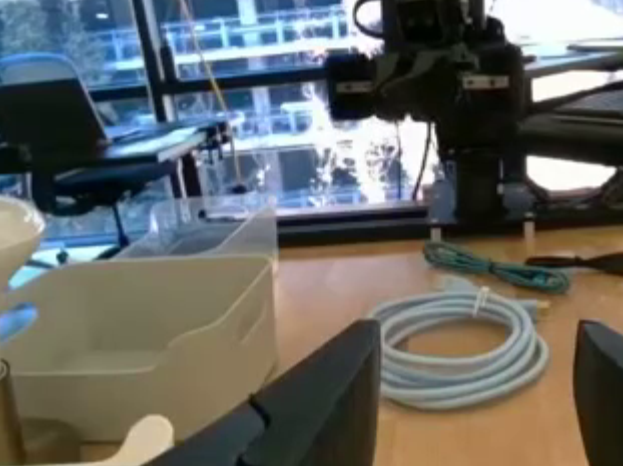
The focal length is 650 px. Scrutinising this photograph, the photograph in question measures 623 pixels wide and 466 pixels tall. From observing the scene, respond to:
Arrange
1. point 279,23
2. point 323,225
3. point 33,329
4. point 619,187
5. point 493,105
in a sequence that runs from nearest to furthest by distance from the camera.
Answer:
point 33,329 → point 493,105 → point 619,187 → point 323,225 → point 279,23

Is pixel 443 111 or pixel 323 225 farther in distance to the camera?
pixel 323 225

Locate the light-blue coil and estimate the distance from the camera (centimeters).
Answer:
(457, 341), 51.1 centimeters

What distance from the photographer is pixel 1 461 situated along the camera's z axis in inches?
15.70

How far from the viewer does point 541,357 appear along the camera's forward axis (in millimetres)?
458

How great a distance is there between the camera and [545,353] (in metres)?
0.459

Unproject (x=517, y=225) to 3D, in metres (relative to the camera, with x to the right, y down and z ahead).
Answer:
(0.238, -0.009, 0.722)

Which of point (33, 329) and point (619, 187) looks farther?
point (619, 187)

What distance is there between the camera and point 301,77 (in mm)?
3460

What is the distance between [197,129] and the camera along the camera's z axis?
232.6 centimetres

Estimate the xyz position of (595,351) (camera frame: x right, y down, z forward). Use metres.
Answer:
(0.041, 0.017, 0.088)

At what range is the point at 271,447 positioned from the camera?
0.066 m

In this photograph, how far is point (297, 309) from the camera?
24.38 inches

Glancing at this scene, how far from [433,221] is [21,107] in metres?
1.870

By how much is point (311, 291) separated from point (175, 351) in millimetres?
260

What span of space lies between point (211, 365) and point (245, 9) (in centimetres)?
324.5

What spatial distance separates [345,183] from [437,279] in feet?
9.720

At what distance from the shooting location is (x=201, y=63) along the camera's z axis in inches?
138.37
